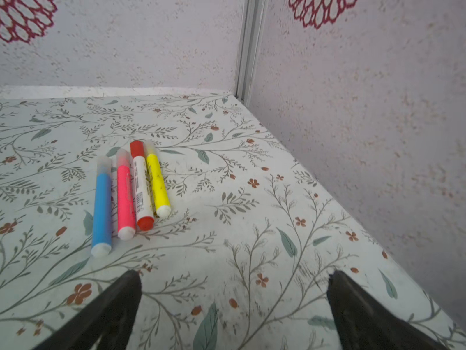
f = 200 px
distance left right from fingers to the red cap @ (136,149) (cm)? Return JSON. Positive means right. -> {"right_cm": -13.8}
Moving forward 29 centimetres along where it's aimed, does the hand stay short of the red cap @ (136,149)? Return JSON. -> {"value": false}
